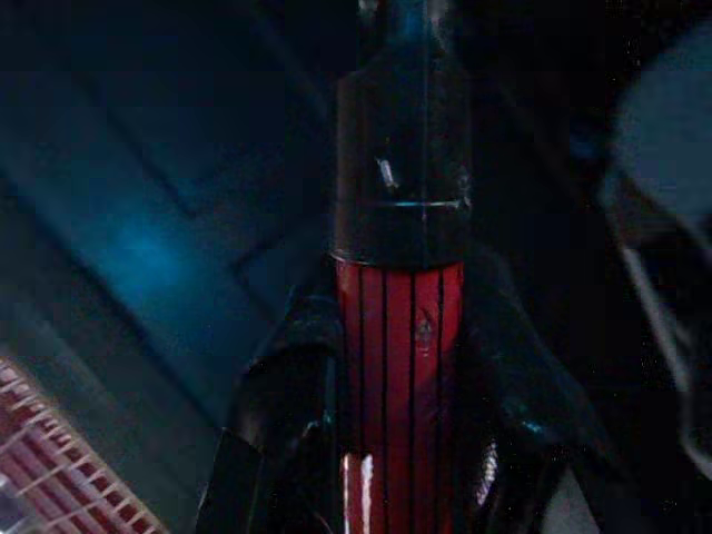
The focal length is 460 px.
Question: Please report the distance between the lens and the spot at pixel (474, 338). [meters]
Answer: 0.067 metres

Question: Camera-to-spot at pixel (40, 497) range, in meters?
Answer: 0.477 metres

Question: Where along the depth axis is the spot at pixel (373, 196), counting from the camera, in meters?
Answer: 0.065 metres

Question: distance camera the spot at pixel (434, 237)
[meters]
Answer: 0.065 metres

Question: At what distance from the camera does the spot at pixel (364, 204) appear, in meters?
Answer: 0.065 metres

